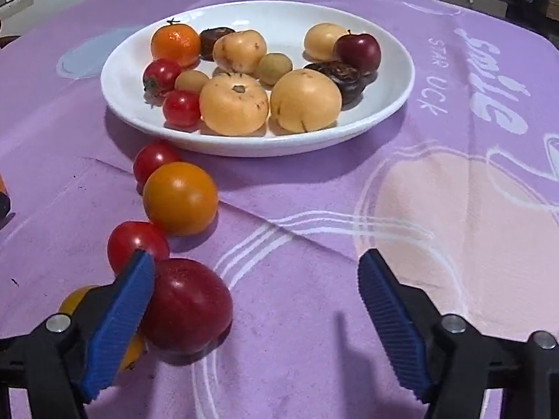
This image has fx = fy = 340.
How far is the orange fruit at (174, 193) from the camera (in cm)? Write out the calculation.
Actual size ≈ 3.8 cm
Edges: (151, 173), (210, 224)
Apparent size = √((210 - 151)² + (224 - 173)²) = 78 px
Depth = focal length × actual size / apparent size = 340 × 3.8 / 78 = 16.6 cm
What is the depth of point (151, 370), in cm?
12.7
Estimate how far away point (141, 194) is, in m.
0.203
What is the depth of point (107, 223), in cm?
18.7
